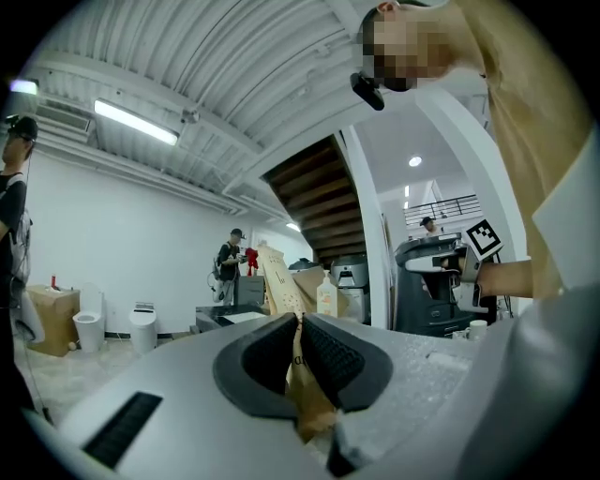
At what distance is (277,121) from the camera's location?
1484 millimetres

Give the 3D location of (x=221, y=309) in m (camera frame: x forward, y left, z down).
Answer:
(1.022, 0.647, 0.571)

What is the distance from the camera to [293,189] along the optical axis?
92.50 inches

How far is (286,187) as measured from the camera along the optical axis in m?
2.382

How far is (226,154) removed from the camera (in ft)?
6.294

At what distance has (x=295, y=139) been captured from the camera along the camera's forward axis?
1.516 meters

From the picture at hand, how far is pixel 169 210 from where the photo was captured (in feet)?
6.770

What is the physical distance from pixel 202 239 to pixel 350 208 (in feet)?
9.471

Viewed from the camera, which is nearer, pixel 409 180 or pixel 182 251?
pixel 182 251

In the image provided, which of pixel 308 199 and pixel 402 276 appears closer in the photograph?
pixel 402 276

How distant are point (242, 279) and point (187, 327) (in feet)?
5.619

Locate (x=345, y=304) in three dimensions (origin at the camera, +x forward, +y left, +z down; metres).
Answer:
(1.267, -0.440, 0.611)

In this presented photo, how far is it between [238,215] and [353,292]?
9.708ft

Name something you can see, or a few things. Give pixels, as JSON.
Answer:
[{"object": "tube", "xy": [281, 282]}]

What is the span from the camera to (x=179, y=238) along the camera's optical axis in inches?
85.65

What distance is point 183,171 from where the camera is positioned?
2.078m

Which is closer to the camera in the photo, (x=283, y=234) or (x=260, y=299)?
(x=260, y=299)

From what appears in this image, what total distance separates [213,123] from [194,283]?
260.3 cm
